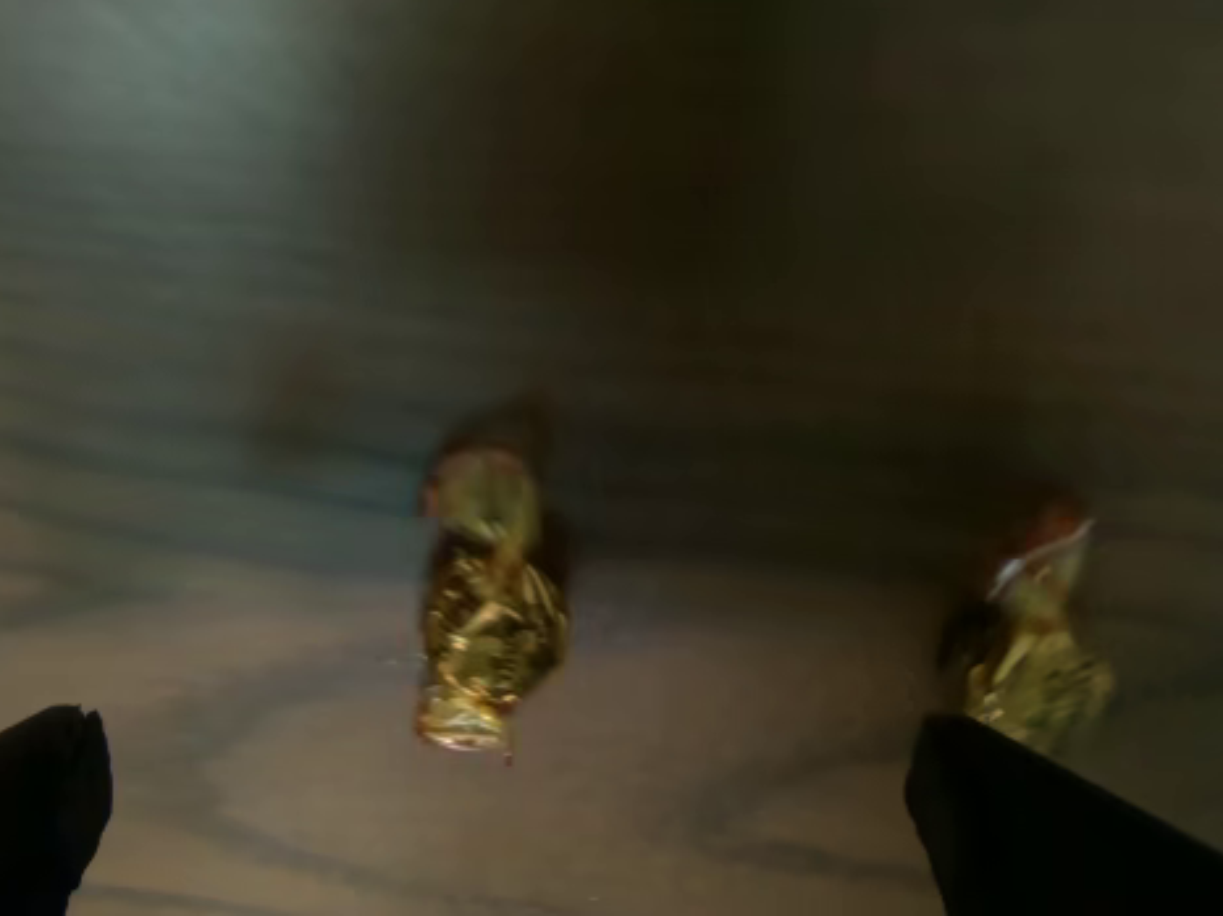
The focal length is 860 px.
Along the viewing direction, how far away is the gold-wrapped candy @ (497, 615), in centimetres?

About 12.9 cm from the camera.

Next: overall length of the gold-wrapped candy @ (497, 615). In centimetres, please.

4.8 cm or so.

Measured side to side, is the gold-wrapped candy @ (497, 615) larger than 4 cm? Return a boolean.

false

